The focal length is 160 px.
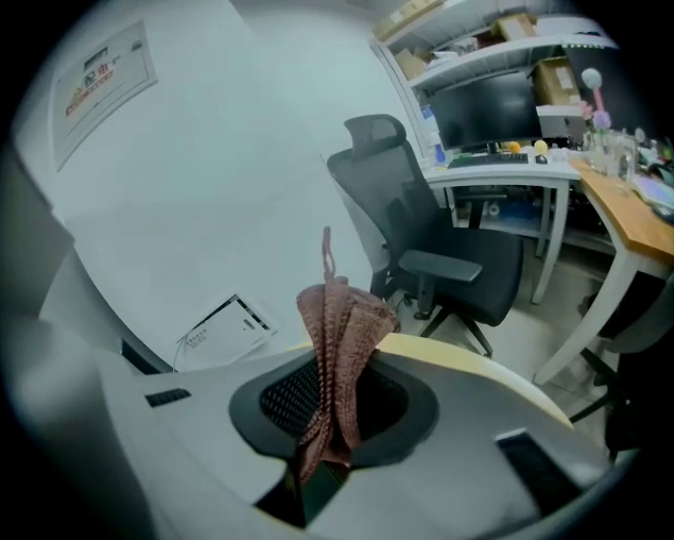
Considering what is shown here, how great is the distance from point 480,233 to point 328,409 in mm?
915

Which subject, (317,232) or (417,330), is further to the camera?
(417,330)

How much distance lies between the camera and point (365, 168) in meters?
0.58

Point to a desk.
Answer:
(622, 212)

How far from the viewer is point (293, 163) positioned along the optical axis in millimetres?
459

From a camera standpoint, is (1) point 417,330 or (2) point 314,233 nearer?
(2) point 314,233

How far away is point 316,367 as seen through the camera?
8.6 cm

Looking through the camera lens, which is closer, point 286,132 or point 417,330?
point 286,132

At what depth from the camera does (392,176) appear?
63.2 centimetres

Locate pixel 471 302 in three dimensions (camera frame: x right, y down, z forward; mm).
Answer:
(443, 108, 431)

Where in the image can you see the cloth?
(340, 316)

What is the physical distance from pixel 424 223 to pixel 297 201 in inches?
23.81

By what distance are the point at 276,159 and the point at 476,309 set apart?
2.636 ft

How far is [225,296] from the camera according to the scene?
1.472ft

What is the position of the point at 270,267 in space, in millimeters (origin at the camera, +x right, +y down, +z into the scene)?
(-221, -8, 506)

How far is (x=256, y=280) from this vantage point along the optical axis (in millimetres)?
491

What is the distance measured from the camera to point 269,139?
39.8 centimetres

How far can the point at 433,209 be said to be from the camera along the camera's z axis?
741 mm

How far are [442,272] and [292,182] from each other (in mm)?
522
